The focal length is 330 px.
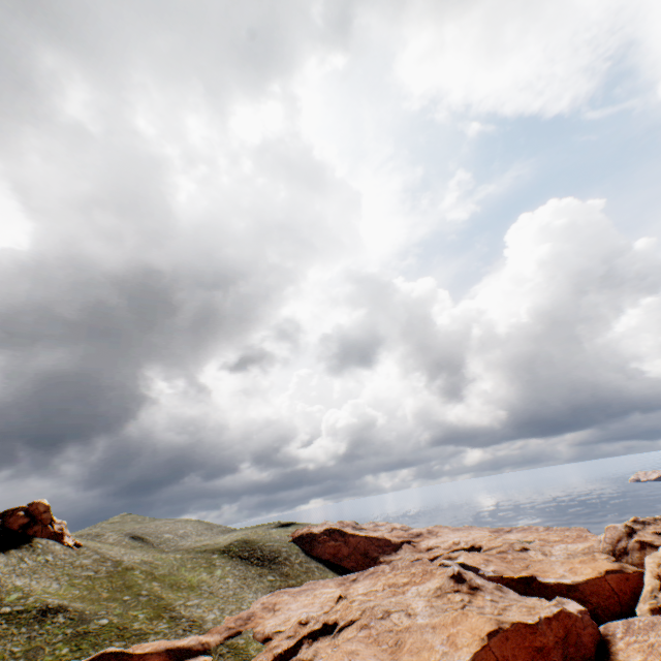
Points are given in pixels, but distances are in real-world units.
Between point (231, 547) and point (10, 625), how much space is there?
122ft

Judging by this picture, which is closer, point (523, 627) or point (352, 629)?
point (523, 627)

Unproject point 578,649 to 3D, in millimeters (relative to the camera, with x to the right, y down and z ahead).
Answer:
(29006, 37207, 38594)

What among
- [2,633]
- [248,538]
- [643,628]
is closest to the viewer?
[643,628]

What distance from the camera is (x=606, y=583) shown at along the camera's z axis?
1944 inches

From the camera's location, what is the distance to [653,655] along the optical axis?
34.6m

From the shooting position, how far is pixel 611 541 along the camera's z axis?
2557 inches

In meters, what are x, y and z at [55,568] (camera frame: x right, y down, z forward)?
(-46.56, 40.27, 55.91)

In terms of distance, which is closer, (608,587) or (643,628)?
(643,628)

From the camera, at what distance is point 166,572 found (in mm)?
61250

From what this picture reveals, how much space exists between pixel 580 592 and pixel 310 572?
4547 centimetres

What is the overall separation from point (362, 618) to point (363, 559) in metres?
34.6

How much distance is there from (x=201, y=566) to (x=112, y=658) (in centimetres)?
2961

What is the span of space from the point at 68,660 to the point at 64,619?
7.98 meters

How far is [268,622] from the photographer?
47594mm

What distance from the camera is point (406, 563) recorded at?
6178 cm

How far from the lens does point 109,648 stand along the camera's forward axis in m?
37.4

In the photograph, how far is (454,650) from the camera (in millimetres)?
33094

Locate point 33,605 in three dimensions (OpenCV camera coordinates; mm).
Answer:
(-40991, 37997, 45625)

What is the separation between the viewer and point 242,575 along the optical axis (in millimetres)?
61812

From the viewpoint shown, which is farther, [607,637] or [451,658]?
[607,637]

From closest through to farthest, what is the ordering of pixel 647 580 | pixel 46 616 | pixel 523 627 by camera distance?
pixel 523 627 < pixel 46 616 < pixel 647 580

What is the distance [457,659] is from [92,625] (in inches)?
1815
